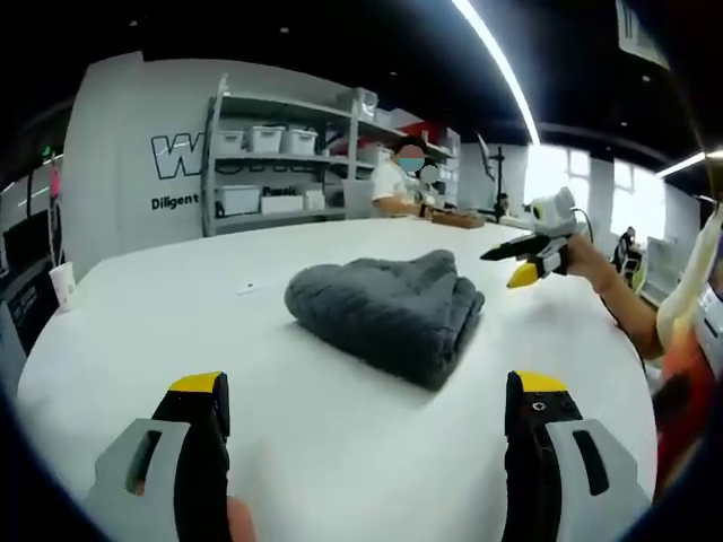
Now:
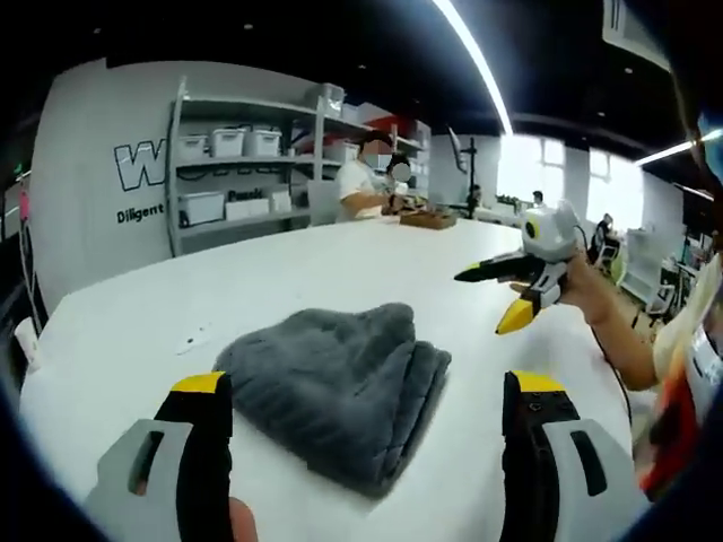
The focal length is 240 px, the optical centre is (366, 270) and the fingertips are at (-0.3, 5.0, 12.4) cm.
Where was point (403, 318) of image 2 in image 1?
[448, 257]
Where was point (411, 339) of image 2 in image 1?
[455, 272]
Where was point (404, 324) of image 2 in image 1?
[449, 261]
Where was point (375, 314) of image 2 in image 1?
[425, 257]
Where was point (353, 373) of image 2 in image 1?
[410, 291]
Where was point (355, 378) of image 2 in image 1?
[412, 293]
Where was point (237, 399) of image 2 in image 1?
[309, 307]
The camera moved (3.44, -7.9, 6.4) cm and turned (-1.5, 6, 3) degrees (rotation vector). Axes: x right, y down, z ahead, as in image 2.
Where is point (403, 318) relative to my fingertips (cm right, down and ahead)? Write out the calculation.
Match in image 1: (448, 257)
Lens distortion: small
With the camera's turn undone = (448, 257) rotated by (1.5, -6, -3) degrees = (420, 248)
Disparity in y = 248 - 318 = -70 px
Pixels from centre = 248 - 270 = -22 px
Depth = (focal length * move down - pixels from centre * move ahead) / disparity = (240 * (-7.9) - (-22) * 6.4) / (-70) = (-1896 - (-140.8)) / (-70) = -1755.2 / (-70) = 25.1 cm
Right of the camera = (x - centre x) * depth / focal length = (403 - 366) * 25.1 / 240 = 3.9 cm
Down from the camera = (y - centre y) * depth / focal length = (318 - 270) * 25.1 / 240 = 5.0 cm
Offset = (right, down, depth) - fingertips = (3.9, 5.0, 25.1) - (-0.3, 5.0, 12.4) = (4.2, 0.0, 12.7) cm
Between the fingers? no
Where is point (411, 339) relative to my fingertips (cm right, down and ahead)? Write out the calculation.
Match in image 1: (455, 272)
Lens distortion: small
With the camera's turn undone = (455, 272) rotated by (1.5, -6, -3) degrees = (427, 262)
Disparity in y = 262 - 339 = -77 px
Pixels from centre = 262 - 270 = -8 px
Depth = (focal length * move down - pixels from centre * move ahead) / disparity = (240 * (-7.9) - (-8) * 6.4) / (-77) = (-1896 - (-51.2)) / (-77) = -1844.8 / (-77) = 24.0 cm
Right of the camera ≈ 4.7 cm
Down from the camera ≈ 7.1 cm
Offset = (right, down, depth) - fingertips = (4.7, 7.1, 24.0) - (-0.3, 5.0, 12.4) = (5.0, 2.1, 11.6) cm
Between the fingers? no
